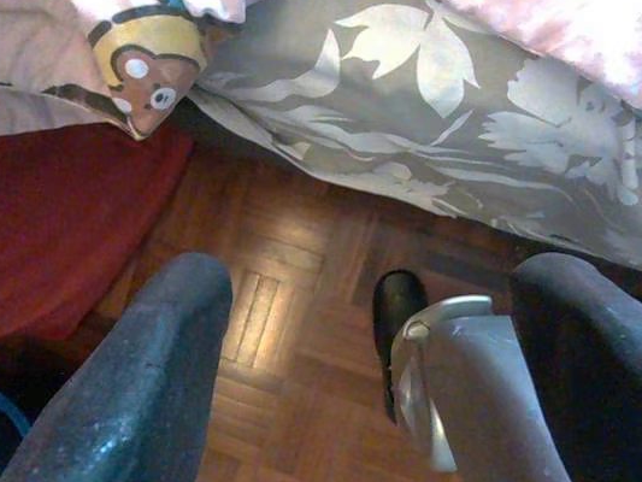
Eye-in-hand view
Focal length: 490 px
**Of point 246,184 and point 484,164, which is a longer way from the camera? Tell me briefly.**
It's point 246,184.

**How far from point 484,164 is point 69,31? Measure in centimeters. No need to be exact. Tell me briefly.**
Best guess: 23 cm.

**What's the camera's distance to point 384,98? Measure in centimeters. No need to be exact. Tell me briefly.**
Roughly 26 cm.

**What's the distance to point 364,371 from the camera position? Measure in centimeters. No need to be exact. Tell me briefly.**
The camera is 64 cm from point 364,371.

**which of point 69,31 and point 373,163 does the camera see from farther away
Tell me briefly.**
point 373,163

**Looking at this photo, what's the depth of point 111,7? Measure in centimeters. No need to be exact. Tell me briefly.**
Roughly 20 cm from the viewpoint.

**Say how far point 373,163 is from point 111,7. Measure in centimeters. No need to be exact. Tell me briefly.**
Approximately 21 cm.

